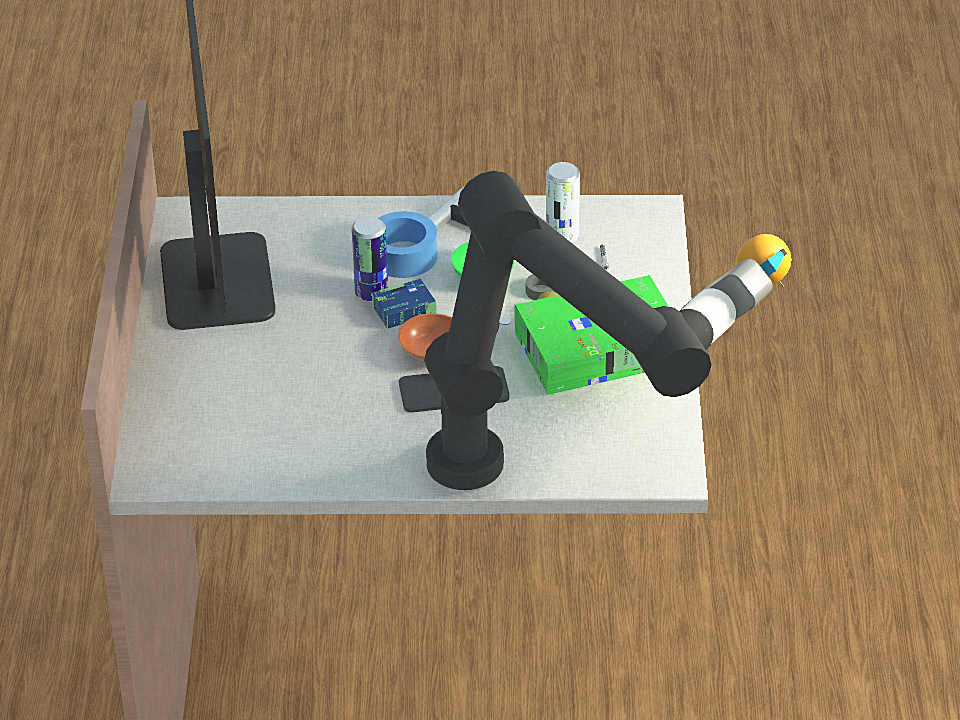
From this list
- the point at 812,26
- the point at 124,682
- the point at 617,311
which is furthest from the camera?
the point at 812,26

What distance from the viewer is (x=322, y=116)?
20.271 feet

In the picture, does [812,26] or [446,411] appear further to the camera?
[812,26]

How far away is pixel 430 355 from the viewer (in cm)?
386.3

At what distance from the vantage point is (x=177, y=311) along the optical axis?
4236mm

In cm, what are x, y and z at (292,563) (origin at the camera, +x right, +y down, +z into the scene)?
(-35.2, 38.2, 510.3)

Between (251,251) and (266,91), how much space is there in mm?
1962

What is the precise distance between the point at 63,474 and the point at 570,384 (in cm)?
153.8

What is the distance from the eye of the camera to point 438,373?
3.837 meters

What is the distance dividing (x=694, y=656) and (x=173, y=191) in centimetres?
175.1

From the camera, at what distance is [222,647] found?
16.217 ft

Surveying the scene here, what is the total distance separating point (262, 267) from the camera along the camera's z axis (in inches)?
169.93

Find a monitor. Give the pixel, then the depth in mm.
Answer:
(195, 252), 4225 mm

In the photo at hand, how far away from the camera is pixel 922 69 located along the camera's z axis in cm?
629.6

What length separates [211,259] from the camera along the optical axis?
4238mm

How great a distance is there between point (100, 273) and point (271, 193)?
442 mm

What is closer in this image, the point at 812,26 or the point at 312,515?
the point at 312,515

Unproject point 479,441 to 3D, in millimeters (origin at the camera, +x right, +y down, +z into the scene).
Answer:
(-1, 117, 3916)
